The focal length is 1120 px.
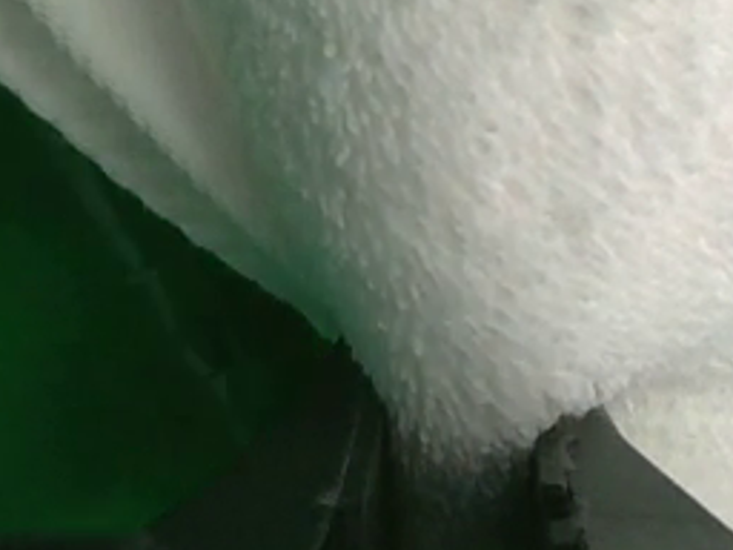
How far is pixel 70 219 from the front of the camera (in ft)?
0.652

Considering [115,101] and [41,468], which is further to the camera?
[41,468]

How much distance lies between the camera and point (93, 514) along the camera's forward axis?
0.194 metres

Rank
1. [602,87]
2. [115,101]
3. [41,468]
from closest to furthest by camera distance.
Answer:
[602,87]
[115,101]
[41,468]

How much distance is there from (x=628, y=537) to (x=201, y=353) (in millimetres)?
144

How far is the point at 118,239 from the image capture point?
206 mm

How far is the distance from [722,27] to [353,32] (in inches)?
1.32

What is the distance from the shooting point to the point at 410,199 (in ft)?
0.320

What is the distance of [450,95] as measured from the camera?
0.094 metres

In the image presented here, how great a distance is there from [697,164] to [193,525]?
54 millimetres

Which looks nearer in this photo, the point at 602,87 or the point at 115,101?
the point at 602,87

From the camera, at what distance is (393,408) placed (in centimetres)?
10.7

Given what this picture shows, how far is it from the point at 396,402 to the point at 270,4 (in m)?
0.038

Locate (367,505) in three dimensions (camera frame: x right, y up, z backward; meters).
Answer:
(0.000, -0.018, -0.088)

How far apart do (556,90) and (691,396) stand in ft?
0.124

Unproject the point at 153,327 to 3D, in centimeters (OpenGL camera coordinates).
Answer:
(-3.8, -0.9, -20.7)

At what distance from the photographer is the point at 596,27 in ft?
0.308

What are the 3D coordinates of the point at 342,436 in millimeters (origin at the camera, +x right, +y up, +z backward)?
(-2, -14, -99)

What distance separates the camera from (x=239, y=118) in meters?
0.107

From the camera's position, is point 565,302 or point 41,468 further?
point 41,468

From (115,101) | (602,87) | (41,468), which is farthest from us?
(41,468)

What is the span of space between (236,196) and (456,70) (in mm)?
29

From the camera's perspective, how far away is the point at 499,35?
9.3 centimetres
